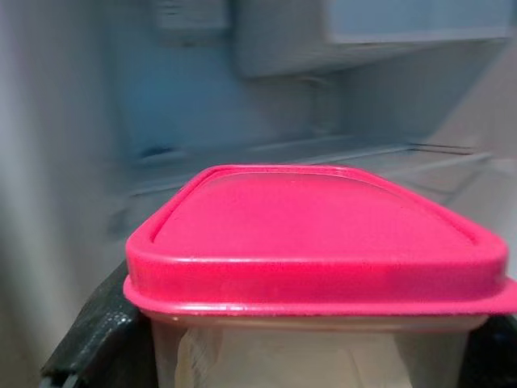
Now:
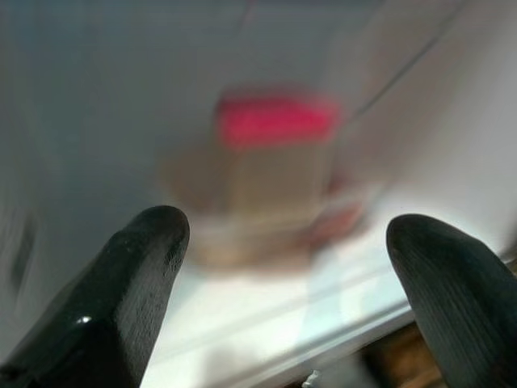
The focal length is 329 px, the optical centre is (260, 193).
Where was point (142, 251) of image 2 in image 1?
on the gripper
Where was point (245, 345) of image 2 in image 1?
out of view
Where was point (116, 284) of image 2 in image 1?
on the gripper
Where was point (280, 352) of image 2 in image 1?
out of view
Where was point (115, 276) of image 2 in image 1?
on the gripper
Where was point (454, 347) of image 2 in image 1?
on the gripper
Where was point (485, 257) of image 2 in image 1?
on the gripper
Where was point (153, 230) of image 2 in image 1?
on the gripper
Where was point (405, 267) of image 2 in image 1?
on the gripper
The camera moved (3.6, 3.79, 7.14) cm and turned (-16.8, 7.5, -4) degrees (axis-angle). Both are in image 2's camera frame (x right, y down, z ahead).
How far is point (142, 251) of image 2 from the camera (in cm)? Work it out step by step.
Same point in image 1: it moves with the camera, so can't triangulate
Depth ≈ 7.0 cm
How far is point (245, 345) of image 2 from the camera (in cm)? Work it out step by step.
Same point in image 1: out of view, so can't triangulate
Depth ≈ 20.0 cm
